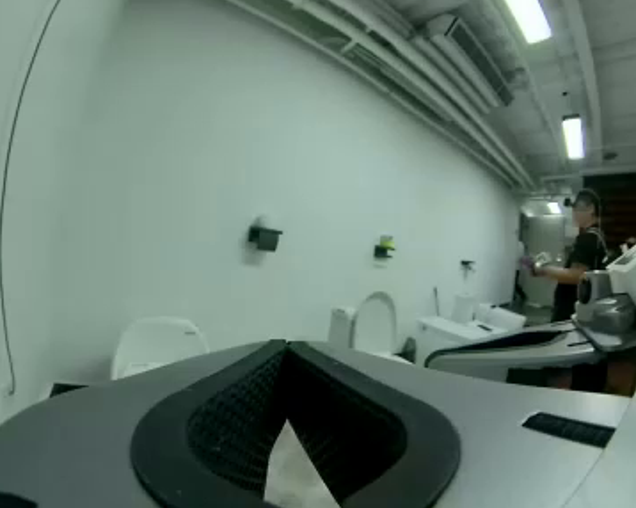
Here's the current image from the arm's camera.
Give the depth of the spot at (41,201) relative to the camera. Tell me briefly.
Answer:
Maybe 0.69 m.
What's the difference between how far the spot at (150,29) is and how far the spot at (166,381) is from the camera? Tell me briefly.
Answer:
About 0.92 m.
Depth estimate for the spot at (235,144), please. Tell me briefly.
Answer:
Looks like 1.43 m.
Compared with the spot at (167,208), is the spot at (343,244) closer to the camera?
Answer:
No
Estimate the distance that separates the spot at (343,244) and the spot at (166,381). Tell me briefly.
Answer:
Around 2.00 m.
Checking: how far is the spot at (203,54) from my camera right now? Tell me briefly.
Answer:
It's roughly 1.21 m from the lens.
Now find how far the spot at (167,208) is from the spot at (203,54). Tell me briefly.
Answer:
Around 0.95 m, point to point.
